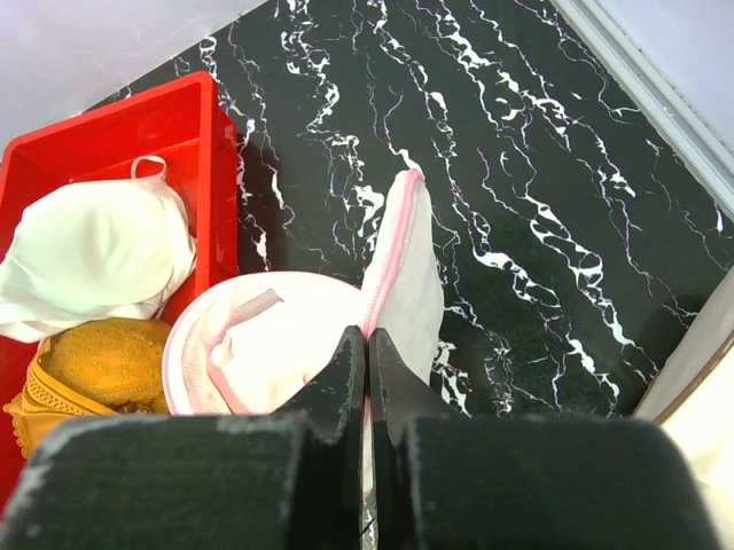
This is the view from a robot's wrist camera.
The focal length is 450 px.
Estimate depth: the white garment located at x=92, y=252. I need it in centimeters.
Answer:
42.5 cm.
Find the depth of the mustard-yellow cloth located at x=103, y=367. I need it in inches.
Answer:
Estimated at 15.5 in.
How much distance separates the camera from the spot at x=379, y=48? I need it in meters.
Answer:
The spot at x=379, y=48 sits about 0.518 m away.
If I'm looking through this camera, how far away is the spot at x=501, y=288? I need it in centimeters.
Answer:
The camera is 39.4 cm from the spot at x=501, y=288.
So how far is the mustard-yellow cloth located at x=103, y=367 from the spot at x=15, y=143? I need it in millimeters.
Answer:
Approximately 338 mm.
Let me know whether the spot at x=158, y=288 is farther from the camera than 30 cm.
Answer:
yes
